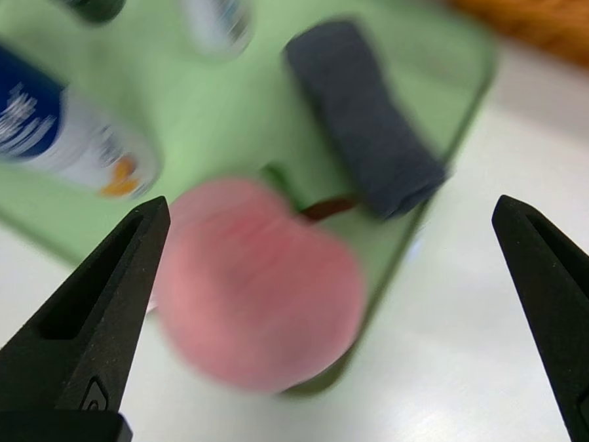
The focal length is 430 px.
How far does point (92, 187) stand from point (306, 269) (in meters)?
0.143

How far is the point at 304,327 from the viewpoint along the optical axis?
208mm

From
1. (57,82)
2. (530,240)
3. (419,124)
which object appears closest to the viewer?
(530,240)

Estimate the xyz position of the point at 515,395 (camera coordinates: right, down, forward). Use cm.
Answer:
(13.1, 10.4, 25.0)

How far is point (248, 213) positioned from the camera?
0.699 feet

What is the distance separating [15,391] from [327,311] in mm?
157

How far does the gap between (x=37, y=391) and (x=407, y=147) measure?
0.705ft

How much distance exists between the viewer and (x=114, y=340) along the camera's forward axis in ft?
0.287

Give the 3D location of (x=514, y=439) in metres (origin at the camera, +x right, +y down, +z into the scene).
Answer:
(0.129, 0.128, 0.245)

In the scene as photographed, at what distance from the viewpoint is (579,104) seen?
0.277 m

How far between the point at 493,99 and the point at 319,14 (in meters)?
0.135

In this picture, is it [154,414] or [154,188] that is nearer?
[154,414]

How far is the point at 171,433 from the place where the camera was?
26.9cm

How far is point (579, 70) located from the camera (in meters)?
0.278

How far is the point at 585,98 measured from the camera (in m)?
0.277

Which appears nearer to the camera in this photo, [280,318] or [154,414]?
[280,318]

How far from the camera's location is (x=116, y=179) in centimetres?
25.7

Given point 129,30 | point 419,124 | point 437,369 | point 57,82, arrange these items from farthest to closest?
point 129,30, point 419,124, point 437,369, point 57,82

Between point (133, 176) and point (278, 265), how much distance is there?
12.4cm

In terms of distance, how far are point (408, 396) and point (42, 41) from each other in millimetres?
374

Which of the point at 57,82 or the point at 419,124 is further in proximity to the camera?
the point at 419,124

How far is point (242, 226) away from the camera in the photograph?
0.210 meters

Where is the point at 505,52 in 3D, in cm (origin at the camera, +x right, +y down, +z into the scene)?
(14.2, -11.4, 28.9)
